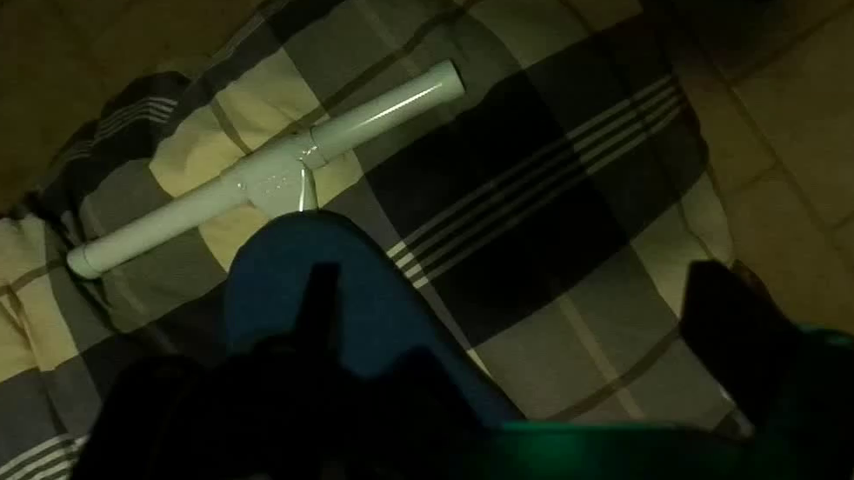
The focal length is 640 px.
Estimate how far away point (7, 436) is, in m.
0.518
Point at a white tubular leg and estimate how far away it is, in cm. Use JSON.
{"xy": [271, 170], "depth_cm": 50.0}
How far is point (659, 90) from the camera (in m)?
0.534
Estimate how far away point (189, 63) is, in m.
0.698
